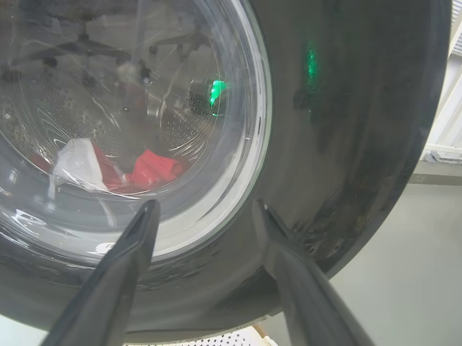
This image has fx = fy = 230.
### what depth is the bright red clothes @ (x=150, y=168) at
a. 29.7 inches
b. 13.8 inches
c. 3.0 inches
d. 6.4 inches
b

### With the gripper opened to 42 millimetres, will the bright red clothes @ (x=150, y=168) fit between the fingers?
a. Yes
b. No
b

